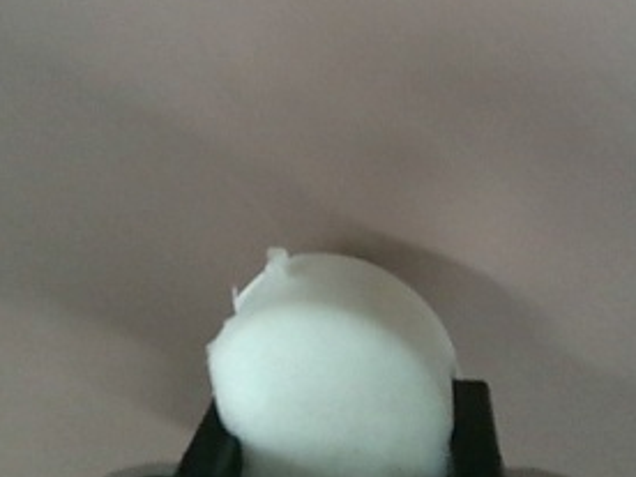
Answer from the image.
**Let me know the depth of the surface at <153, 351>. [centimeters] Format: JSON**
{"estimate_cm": 19.2}

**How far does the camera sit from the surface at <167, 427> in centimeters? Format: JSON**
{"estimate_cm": 19.9}

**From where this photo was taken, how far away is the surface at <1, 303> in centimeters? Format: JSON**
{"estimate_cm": 19.2}

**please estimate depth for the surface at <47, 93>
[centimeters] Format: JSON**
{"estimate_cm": 17.4}

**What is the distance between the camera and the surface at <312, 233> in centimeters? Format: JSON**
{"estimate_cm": 17.9}

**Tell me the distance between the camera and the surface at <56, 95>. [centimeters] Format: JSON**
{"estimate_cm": 17.4}

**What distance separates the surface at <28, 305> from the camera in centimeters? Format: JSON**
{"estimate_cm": 19.2}

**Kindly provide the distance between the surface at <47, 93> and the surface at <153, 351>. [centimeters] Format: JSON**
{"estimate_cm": 5.7}

